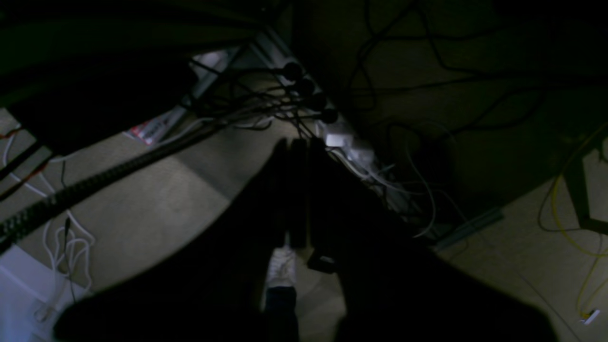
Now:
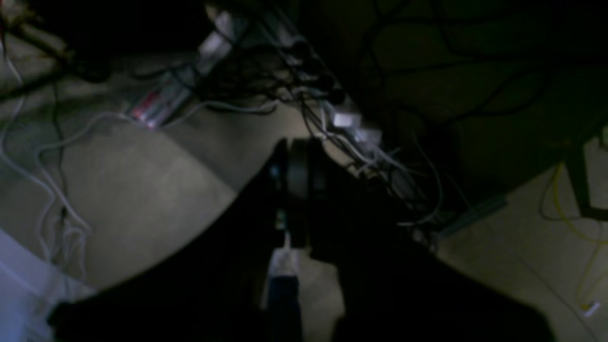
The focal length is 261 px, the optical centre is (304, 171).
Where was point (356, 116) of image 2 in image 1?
[348, 137]
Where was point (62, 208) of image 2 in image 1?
[66, 219]
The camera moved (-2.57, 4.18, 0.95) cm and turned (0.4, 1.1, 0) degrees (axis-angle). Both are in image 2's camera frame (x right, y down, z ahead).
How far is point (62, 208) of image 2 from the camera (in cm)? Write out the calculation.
Match in image 1: (66, 219)
Lens distortion: small
With the camera's turn undone = (66, 219) rotated by (-0.4, -1.1, 0) degrees = (56, 222)
Shift in y = 222 - 208 = 14 px
Pixels from centre = 222 - 171 = 51 px
Depth = (focal length * move down - pixels from centre * move ahead) / shift = (261 * 4.18 - 51 * 0.95) / 14 = (1090.98 - 48.45) / 14 = 1042.53 / 14 = 74.5 cm
